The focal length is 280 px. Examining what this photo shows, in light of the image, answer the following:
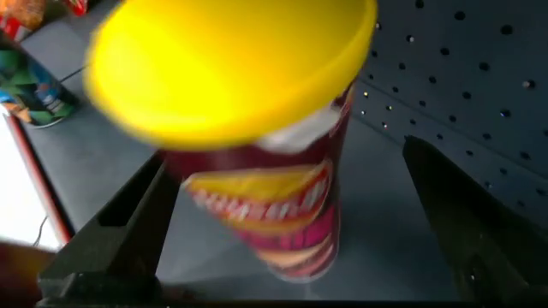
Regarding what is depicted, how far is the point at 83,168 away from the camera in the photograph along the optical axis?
0.315 metres

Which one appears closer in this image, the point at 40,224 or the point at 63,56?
the point at 40,224

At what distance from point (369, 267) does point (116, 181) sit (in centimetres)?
26.1

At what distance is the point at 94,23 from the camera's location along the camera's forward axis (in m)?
0.501

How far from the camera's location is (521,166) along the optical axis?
7.73 inches

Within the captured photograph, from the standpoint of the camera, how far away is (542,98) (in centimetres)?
16.2

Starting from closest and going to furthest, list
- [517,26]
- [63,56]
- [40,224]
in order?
[517,26] < [40,224] < [63,56]

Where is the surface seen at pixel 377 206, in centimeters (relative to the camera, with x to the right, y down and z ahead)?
(9.1, 4.4, 24.2)

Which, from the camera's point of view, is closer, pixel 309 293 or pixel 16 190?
pixel 309 293

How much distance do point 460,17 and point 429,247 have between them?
0.163 meters

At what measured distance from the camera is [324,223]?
0.116m

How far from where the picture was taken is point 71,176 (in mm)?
310

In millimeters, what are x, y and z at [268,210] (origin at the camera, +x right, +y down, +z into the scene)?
(-1, 16, 83)

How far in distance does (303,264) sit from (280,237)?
0.203 feet

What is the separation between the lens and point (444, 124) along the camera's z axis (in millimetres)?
221

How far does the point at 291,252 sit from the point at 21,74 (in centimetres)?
36.9

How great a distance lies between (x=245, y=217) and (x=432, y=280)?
0.616 feet

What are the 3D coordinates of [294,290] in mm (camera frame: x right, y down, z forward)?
(17, 103, 214)

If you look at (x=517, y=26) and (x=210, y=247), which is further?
(x=210, y=247)

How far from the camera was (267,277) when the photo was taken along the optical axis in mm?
223

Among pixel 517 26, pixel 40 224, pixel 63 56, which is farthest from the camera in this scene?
pixel 63 56

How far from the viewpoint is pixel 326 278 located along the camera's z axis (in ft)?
0.708

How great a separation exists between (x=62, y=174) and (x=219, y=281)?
0.737ft
